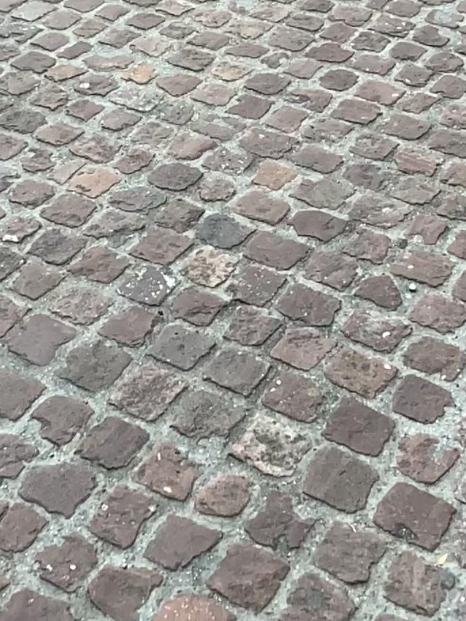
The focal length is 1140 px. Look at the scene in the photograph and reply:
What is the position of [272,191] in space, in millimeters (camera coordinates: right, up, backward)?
(80, 246, -2344)

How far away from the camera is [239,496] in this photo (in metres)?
1.73

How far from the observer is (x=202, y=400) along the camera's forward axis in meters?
1.88

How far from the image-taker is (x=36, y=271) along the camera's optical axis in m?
2.14

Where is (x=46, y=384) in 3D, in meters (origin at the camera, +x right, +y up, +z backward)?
(-0.31, -0.12, -1.91)

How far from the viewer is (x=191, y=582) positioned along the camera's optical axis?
5.30ft

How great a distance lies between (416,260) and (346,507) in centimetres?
62

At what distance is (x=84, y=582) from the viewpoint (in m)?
1.61

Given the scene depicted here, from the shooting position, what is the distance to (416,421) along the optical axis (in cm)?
186

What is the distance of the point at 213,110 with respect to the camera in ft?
8.46

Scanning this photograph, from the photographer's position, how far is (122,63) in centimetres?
275

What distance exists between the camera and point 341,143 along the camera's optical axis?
8.14 ft

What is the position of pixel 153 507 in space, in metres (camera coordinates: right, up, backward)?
(-0.12, -0.29, -1.71)
